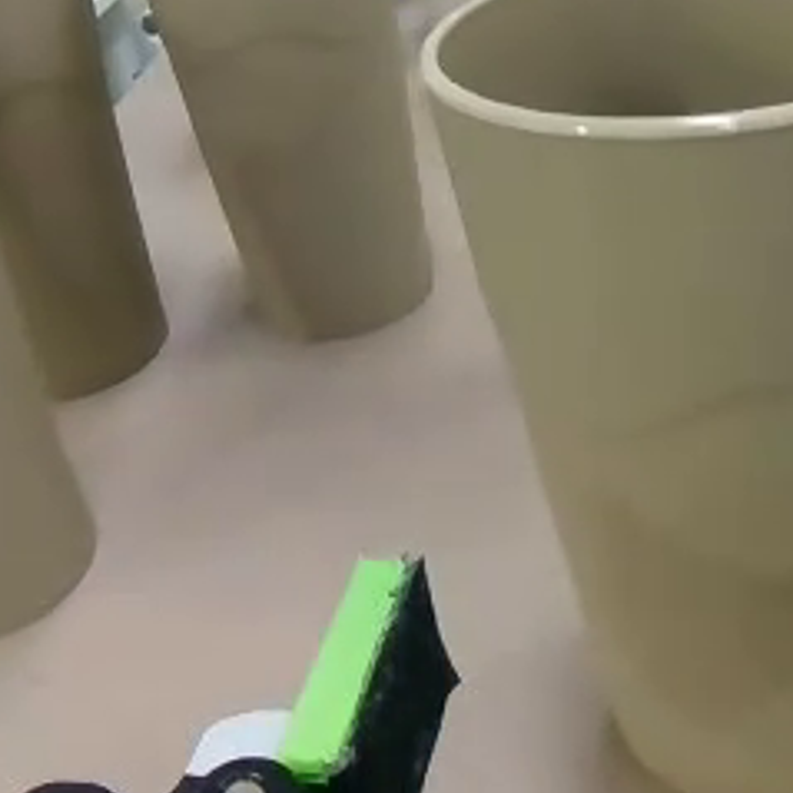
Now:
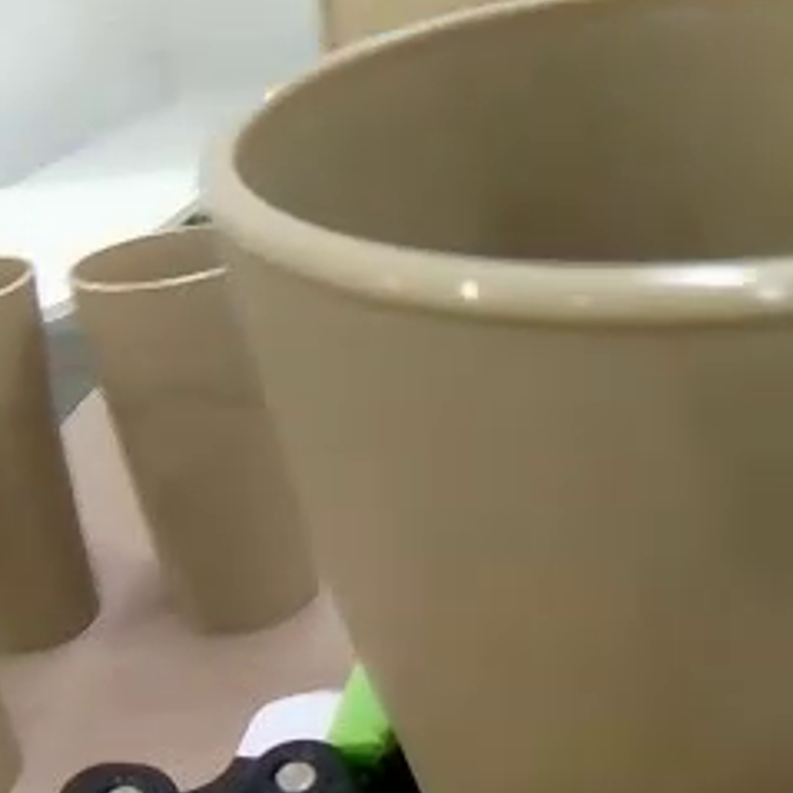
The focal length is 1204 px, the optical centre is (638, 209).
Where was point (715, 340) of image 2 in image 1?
moved
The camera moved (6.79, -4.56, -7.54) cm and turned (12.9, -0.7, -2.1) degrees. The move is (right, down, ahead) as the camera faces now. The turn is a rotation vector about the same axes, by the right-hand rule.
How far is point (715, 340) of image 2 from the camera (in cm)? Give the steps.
Same point in image 1: it moved, so can't triangulate
Estimated depth ~ 6.0 cm
